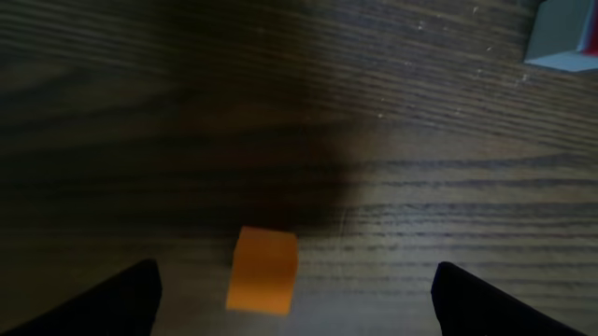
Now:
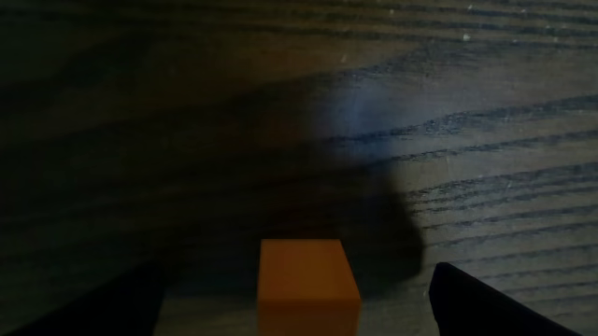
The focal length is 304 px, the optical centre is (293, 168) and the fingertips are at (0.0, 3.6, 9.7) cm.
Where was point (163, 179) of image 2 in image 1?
[185, 176]
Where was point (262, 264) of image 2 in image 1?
[240, 236]
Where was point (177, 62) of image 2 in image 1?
[207, 108]
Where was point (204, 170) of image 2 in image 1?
[211, 174]
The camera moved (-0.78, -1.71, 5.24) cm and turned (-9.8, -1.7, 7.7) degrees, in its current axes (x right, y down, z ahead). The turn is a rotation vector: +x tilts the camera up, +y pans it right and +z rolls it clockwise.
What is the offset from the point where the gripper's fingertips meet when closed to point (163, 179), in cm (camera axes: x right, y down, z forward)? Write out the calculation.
In image 1: (185, 176)
Lens distortion: small
With the camera's turn undone = (185, 176) rotated by (9.8, 1.7, -7.7) degrees = (193, 138)
Parallax in y = 138 − 179 = -41 px
Pixels from centre = 138 − 168 = -30 px
Depth = (focal length × move down − pixels from centre × move ahead) / parallax = (304 × (-1.71) − (-30) × 5.24) / (-41) = (-519.84 − (-157.2)) / (-41) = -362.64 / (-41) = 8.8 cm
Right of the camera = (x − centre x) × depth / focal length = (163 − 293) × 8.8 / 304 = -3.8 cm
Down from the camera = (y − centre y) × depth / focal length = (179 − 168) × 8.8 / 304 = 0.3 cm
From the fingertips = (right, down, depth) − fingertips = (-3.8, 0.3, 8.8) − (0.0, 3.6, 9.7) = (-3.8, -3.3, -0.9) cm
Would the fingertips close on that exact spot? no
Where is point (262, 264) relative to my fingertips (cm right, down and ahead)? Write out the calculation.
In image 1: (240, 236)
Lens distortion: small
With the camera's turn undone = (240, 236) rotated by (9.8, 1.7, -7.7) degrees = (256, 189)
Parallax in y = 189 − 264 = -75 px
Pixels from centre = 189 − 168 = 21 px
Depth = (focal length × move down − pixels from centre × move ahead) / parallax = (304 × (-1.71) − 21 × 5.24) / (-75) = (-519.84 − 110.04) / (-75) = -629.88 / (-75) = 8.4 cm
Right of the camera = (x − centre x) × depth / focal length = (262 − 293) × 8.4 / 304 = -0.9 cm
Down from the camera = (y − centre y) × depth / focal length = (264 − 168) × 8.4 / 304 = 2.7 cm
From the fingertips = (right, down, depth) − fingertips = (-0.9, 2.7, 8.4) − (0.0, 3.6, 9.7) = (-0.9, -0.9, -1.3) cm
Would the fingertips close on that exact spot? maybe
